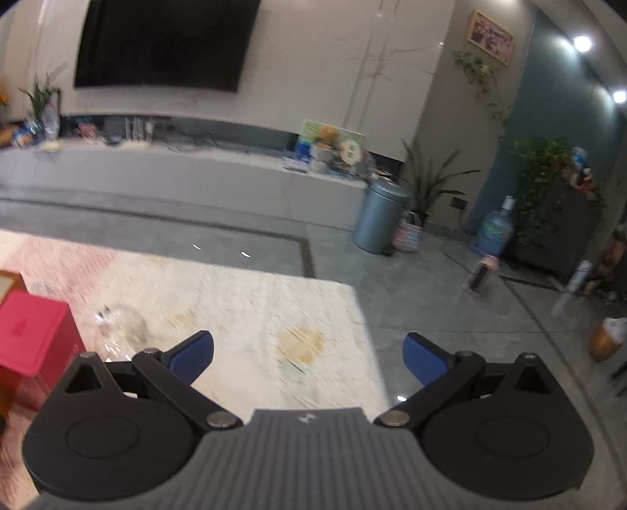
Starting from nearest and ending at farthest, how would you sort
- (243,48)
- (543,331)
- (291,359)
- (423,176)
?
(291,359) < (243,48) < (543,331) < (423,176)

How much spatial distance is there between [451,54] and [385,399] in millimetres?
2133

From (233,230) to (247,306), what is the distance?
3.586 ft

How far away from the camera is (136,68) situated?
48.85 inches

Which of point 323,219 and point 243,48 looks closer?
point 243,48

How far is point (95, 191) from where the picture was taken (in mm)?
1492

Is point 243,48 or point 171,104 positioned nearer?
point 243,48

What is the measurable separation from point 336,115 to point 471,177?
1.192 metres

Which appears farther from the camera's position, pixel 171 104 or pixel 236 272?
pixel 171 104

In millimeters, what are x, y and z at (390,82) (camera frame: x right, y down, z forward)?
(520, -1167, 1578)

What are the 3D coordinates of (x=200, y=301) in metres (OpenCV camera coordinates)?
(-0.198, 0.070, 0.500)

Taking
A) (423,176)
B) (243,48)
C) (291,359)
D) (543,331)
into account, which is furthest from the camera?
(423,176)

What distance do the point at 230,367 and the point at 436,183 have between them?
6.029 feet

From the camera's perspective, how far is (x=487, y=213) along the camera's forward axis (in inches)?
86.32

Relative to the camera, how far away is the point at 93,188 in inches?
58.14

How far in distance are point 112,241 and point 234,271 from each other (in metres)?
1.005

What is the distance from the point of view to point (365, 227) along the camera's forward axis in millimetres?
1690

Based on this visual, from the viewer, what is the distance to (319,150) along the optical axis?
1.689 meters

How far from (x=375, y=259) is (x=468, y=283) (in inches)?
24.61

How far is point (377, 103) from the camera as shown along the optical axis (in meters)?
1.658

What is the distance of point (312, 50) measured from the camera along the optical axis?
4.692 ft

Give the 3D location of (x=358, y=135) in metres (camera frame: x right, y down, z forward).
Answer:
(0.318, -0.828, 1.764)

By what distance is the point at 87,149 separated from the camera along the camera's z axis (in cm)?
133.6
